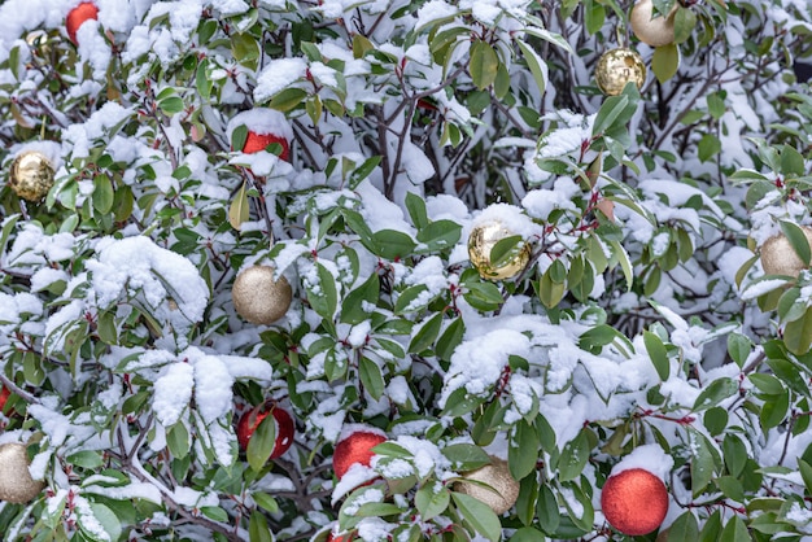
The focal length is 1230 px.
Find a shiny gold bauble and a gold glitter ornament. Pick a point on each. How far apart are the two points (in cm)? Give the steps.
Shiny gold bauble: at (494, 481), depth ≈ 143.3 cm
Gold glitter ornament: at (487, 244), depth ≈ 144.7 cm
Gap in the image plane ≈ 27.7 cm
Depth gap = 144.7 - 143.3 = 1.4 cm
Distance = √(gap in the image plane² + depth gap²) = √(27.7² + 1.4²) = 27.7 cm
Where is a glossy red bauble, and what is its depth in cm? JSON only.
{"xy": [634, 502], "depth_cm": 143.5}
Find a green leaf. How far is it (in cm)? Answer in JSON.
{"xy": [261, 444], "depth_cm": 156.1}
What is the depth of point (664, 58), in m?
1.78
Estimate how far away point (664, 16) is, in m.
1.66
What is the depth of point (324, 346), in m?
1.51
